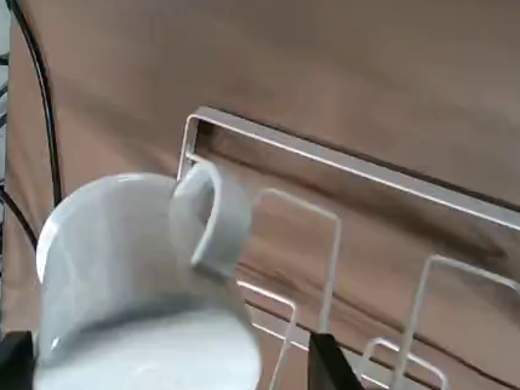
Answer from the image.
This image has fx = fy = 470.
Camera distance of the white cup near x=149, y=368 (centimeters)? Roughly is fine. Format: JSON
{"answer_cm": 13}

